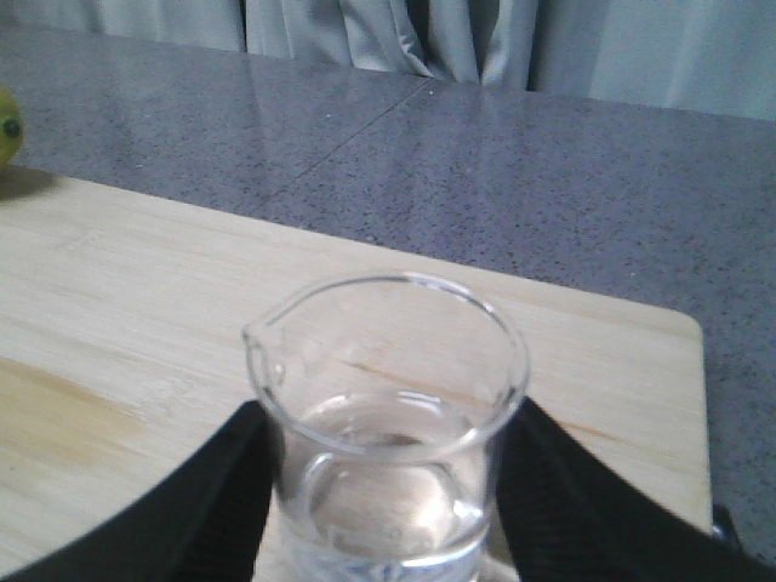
[request] I need to point straight at the yellow lemon. How much left/right, how much up/down? Reply in plain English.
[reply] The horizontal and vertical correction to target the yellow lemon is 17.1 cm to the left and 3.8 cm up.
[request] How far ahead of the fingertips, in the direction they point, is the yellow lemon? Reply in plain English.
[reply] Along the tool axis, the yellow lemon sits beyond the tool tip by 18.3 cm.
